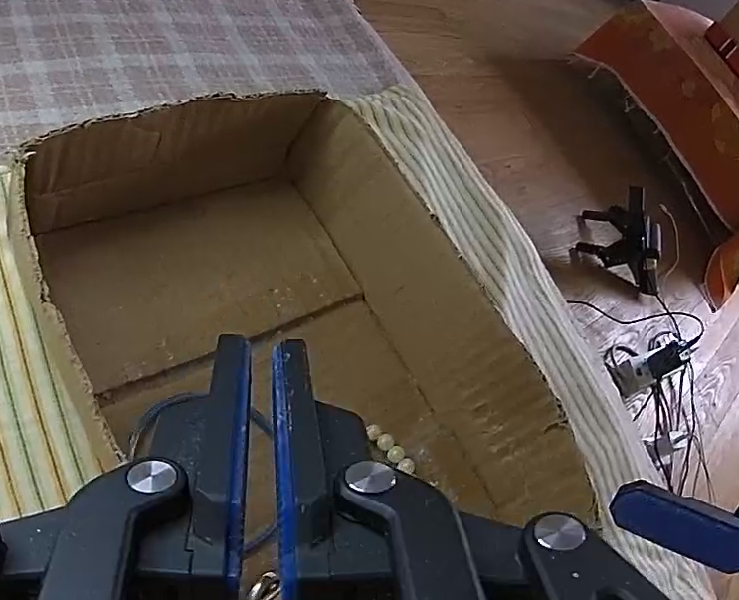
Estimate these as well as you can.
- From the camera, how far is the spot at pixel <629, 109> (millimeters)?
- 1518 mm, roughly.
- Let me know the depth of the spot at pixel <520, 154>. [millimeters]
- The camera is 1170 mm from the spot at pixel <520, 154>.
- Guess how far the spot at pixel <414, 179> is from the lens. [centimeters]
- Somewhere near 39.0 cm.
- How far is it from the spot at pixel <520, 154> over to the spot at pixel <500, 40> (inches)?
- approx 17.4 in
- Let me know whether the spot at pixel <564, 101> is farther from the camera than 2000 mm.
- no
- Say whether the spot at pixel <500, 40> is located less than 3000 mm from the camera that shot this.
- yes
